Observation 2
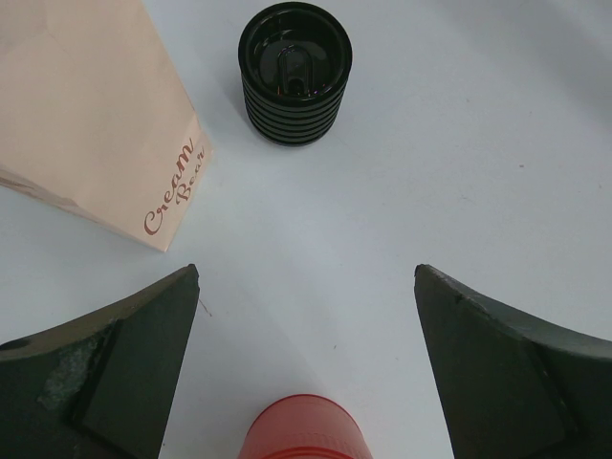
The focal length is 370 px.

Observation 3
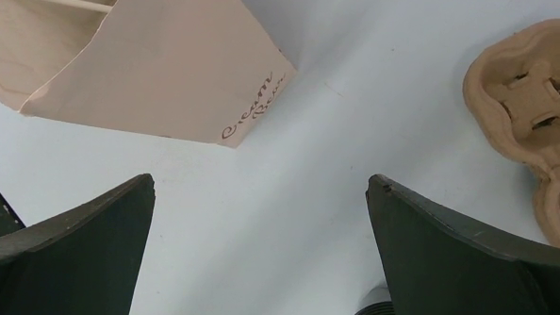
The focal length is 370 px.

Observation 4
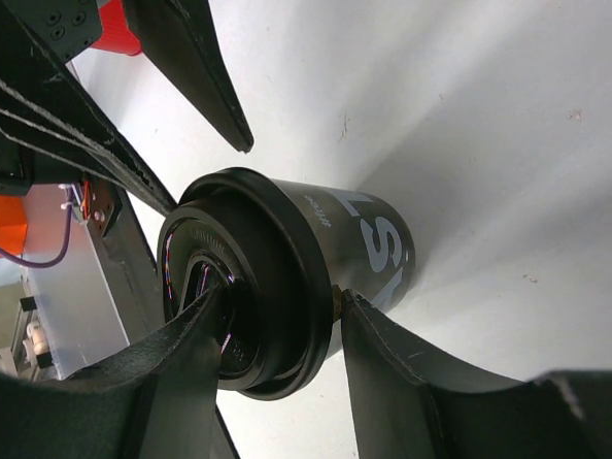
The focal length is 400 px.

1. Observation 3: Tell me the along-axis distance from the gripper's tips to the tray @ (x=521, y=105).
5.7 inches
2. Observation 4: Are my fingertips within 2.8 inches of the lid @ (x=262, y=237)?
Yes
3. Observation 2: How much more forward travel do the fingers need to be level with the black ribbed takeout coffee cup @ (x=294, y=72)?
8.4 inches
